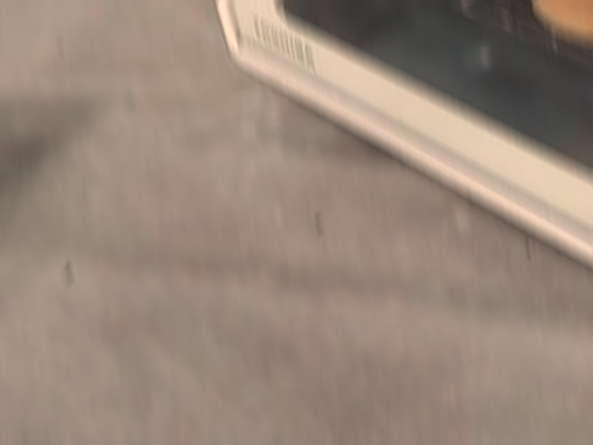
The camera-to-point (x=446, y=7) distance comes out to 51 cm.
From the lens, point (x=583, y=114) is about 44 cm away.
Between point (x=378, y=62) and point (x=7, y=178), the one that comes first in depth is point (x=378, y=62).
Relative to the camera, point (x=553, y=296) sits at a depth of 41 cm.
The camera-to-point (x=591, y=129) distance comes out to 43 cm.
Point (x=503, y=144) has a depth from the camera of 40 cm.
